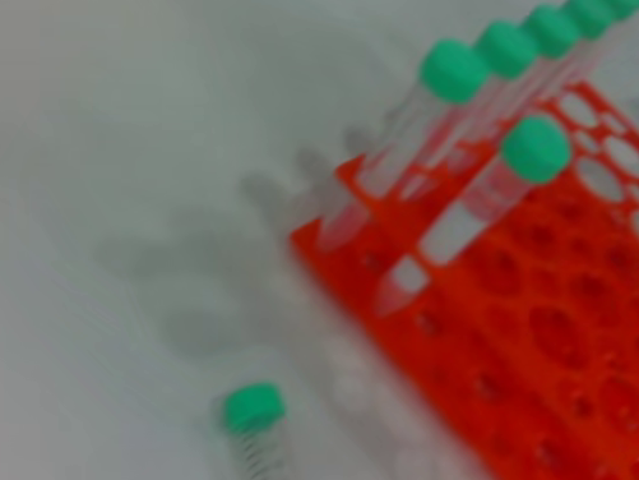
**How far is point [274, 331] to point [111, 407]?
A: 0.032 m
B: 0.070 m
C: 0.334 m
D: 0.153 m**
B

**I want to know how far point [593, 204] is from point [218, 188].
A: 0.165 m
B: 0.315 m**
A

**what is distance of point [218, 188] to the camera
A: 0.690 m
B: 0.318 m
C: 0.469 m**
B

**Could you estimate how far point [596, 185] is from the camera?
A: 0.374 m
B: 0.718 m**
A

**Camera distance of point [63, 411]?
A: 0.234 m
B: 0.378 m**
A

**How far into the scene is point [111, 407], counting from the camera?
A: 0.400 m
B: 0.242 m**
B

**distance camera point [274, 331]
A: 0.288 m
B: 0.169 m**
A

